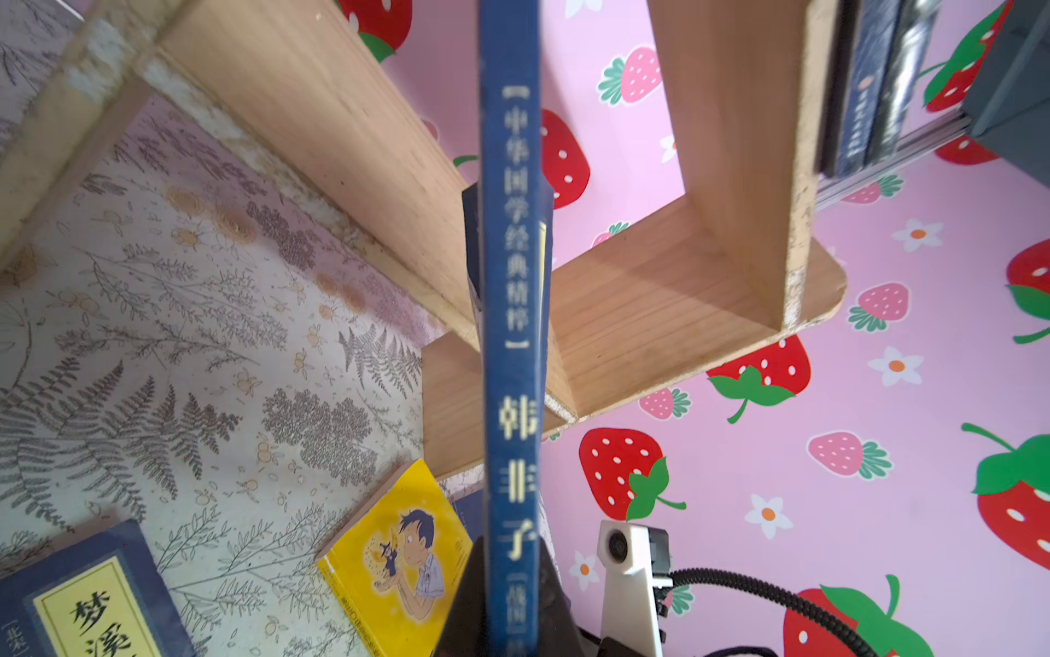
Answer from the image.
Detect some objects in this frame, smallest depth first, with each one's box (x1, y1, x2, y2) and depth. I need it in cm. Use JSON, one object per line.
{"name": "yellow book", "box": [317, 459, 472, 657], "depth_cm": 36.1}
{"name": "wooden shelf", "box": [0, 0, 845, 475], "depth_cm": 37.3}

